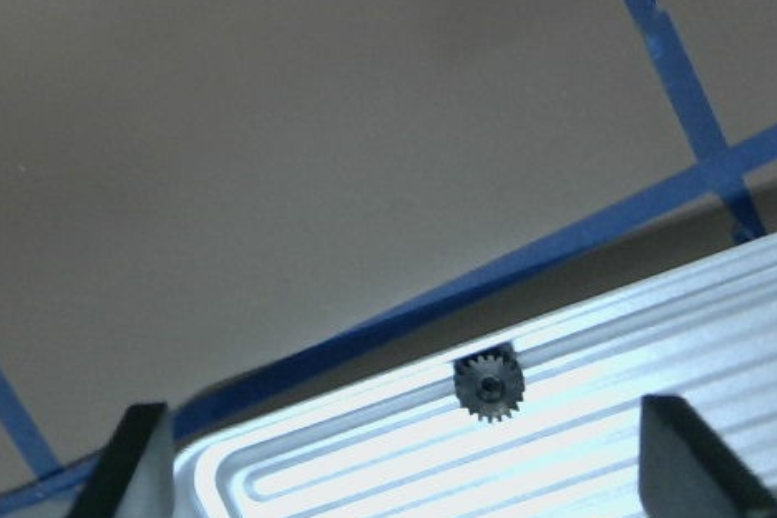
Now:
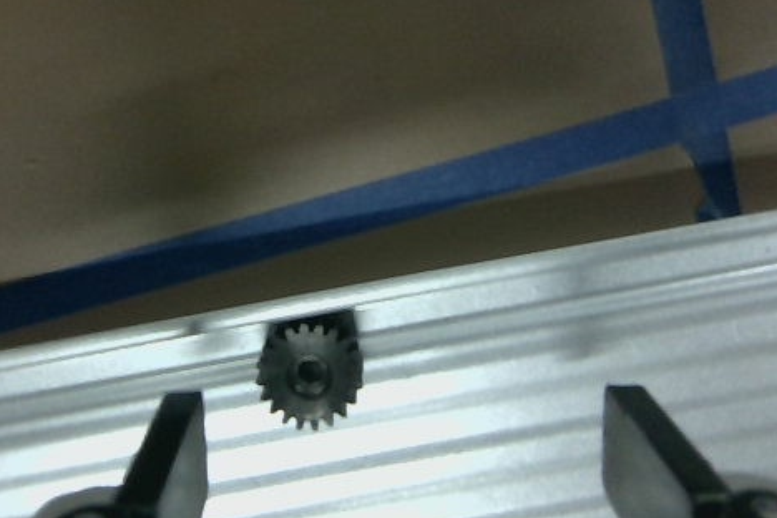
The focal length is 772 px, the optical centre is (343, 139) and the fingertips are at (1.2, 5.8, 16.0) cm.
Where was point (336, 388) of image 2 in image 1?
[508, 393]
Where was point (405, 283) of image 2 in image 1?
[541, 319]
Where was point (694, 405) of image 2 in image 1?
[758, 363]
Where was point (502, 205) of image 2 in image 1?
[596, 253]
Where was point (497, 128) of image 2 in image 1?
[582, 205]
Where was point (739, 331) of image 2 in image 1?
out of view
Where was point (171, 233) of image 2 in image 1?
[380, 309]
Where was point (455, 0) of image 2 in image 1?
[537, 131]
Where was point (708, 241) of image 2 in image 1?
[743, 254]
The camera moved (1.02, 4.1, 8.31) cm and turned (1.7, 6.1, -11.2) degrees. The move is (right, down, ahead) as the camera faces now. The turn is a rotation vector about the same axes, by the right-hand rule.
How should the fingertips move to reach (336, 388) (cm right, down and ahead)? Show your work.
Same point in image 1: (508, 393)
Lens distortion: small
With the camera's turn undone = (508, 393) rotated by (-1.7, -6.1, 11.2) degrees = (371, 434)
Shift in y = 434 - 388 = 46 px
Pixels from centre = 434 - 139 = 295 px
Depth = (focal length * move down - pixels from centre * move ahead) / shift = (772 * 4.1 - 295 * 8.31) / 46 = (3165.2 - 2451.45) / 46 = 713.75 / 46 = 15.5 cm
Right of the camera = (x - centre x) * depth / focal length = (336 - 343) * 15.5 / 772 = -0.1 cm
Down from the camera = (y - centre y) * depth / focal length = (388 - 139) * 15.5 / 772 = 5.0 cm
Offset = (right, down, depth) - fingertips = (-0.1, 5.0, 15.5) - (1.2, 5.8, 16.0) = (-1.3, -0.8, -0.5) cm
Would closing now pinch that exact spot? yes
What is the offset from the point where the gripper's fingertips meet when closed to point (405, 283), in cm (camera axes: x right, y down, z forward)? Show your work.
Same point in image 1: (541, 319)
Lens distortion: small
With the camera's turn undone = (541, 319) rotated by (-1.7, -6.1, 11.2) degrees = (417, 366)
Shift in y = 366 - 283 = 83 px
Pixels from centre = 366 - 139 = 227 px
Depth = (focal length * move down - pixels from centre * move ahead) / shift = (772 * 4.1 - 227 * 8.31) / 83 = (3165.2 - 1886.37) / 83 = 1278.83 / 83 = 15.4 cm
Right of the camera = (x - centre x) * depth / focal length = (405 - 343) * 15.4 / 772 = 1.2 cm
Down from the camera = (y - centre y) * depth / focal length = (283 - 139) * 15.4 / 772 = 2.9 cm
Offset = (right, down, depth) - fingertips = (1.2, 2.9, 15.4) - (1.2, 5.8, 16.0) = (0.0, -2.9, -0.6) cm
Would closing now pinch that exact spot? no
